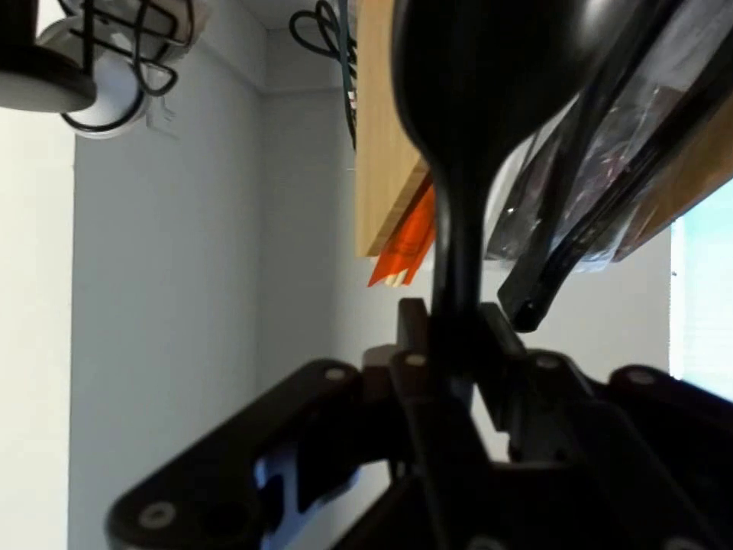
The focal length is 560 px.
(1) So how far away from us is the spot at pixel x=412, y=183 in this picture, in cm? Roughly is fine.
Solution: 25 centimeters.
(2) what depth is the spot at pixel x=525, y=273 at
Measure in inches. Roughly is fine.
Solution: 13 inches.
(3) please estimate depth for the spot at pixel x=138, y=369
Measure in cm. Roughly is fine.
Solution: 66 centimeters.
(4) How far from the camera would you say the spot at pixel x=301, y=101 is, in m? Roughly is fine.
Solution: 0.98 meters.
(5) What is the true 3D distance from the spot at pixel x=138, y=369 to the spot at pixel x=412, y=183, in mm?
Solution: 523 millimeters.
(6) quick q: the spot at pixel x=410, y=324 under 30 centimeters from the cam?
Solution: Yes.
